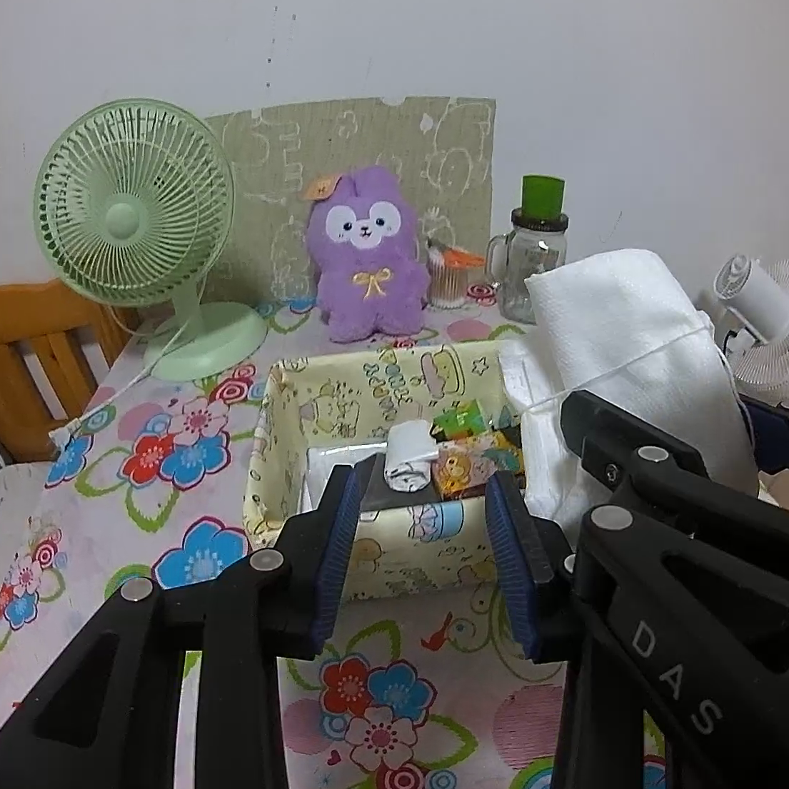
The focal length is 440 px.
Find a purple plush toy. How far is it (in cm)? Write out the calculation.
Position in the image: (360, 234)
Edge pixels: (316, 264), (415, 246)
Size in pixels = sqrt((415 - 316)^2 + (264 - 246)^2) = 101 px
Actual size: about 12.4 cm
Distance = focal length * actual size / size in pixels = 440 * 12.4 / 101 = 54.0 cm
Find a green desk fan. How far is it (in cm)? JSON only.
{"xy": [133, 205], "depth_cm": 31.6}
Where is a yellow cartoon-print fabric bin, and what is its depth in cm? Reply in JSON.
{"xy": [348, 399], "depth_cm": 34.5}
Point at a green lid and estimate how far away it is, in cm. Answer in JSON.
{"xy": [542, 193], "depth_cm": 48.0}
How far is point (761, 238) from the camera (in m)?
0.70
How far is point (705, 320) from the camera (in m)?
0.11
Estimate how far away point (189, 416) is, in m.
0.42
